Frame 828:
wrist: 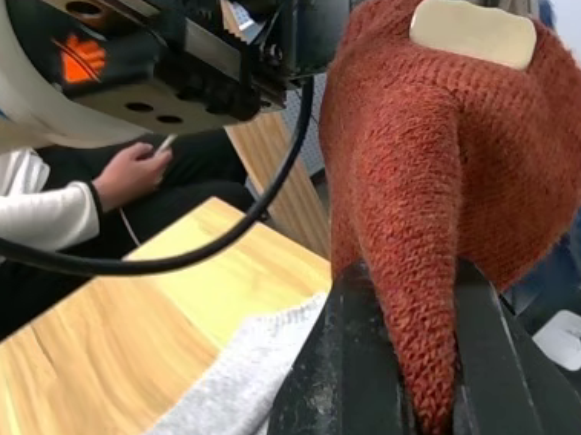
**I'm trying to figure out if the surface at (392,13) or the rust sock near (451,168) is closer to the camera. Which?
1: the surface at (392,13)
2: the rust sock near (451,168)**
2

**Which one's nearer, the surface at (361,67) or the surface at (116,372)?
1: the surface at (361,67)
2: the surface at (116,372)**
1

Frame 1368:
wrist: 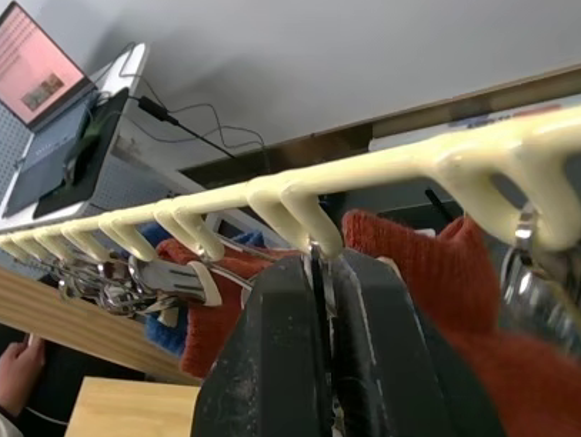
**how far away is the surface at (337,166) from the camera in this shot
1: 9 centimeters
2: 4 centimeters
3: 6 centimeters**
1

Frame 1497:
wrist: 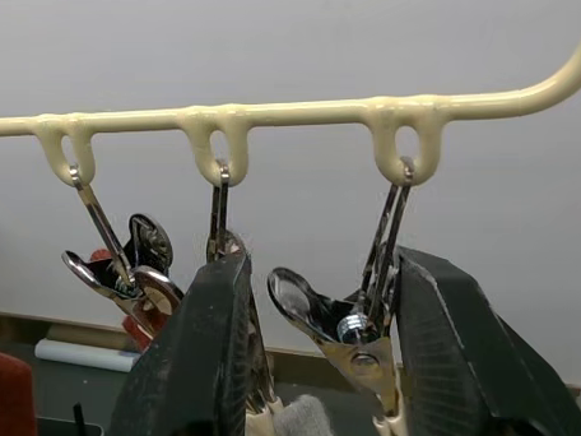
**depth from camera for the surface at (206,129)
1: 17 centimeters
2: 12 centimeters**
2

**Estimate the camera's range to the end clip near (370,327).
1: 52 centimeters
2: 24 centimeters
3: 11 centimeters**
3

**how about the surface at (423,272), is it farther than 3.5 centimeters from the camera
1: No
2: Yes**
2

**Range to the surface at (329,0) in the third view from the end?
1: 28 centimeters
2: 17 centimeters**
2

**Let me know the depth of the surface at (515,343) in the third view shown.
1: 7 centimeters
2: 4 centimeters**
1

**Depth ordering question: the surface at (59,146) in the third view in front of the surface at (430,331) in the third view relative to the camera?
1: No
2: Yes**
1

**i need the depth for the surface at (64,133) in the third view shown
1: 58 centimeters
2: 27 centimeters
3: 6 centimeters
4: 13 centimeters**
4

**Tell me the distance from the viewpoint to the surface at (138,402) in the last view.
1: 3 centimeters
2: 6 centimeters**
2

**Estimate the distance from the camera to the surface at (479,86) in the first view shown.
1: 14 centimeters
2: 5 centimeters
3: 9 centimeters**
3

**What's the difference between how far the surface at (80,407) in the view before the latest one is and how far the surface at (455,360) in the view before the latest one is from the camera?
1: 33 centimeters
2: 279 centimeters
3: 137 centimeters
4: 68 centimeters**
4

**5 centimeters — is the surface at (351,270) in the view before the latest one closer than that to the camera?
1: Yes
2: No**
2

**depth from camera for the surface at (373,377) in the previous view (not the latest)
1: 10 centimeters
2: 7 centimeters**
2

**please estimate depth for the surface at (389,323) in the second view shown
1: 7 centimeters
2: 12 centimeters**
1

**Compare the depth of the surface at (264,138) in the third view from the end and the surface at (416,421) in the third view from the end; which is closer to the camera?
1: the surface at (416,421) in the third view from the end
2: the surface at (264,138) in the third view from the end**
1

